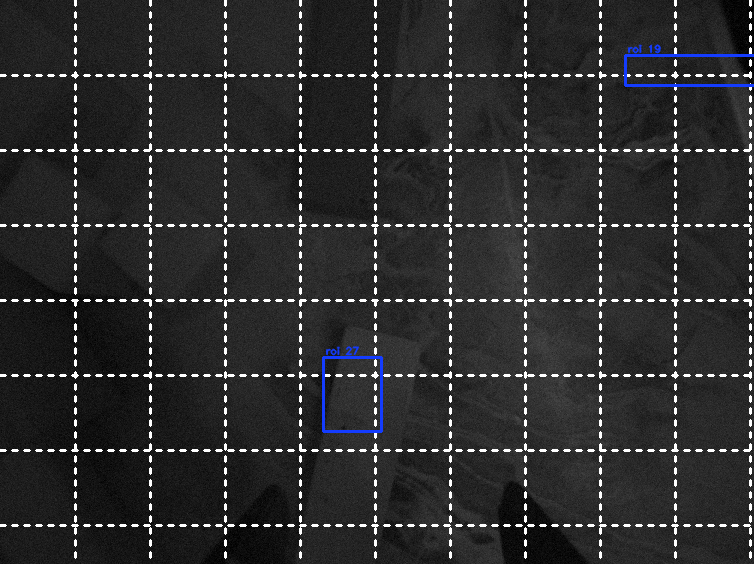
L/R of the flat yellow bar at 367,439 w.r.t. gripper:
left
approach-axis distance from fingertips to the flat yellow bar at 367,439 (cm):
2.9
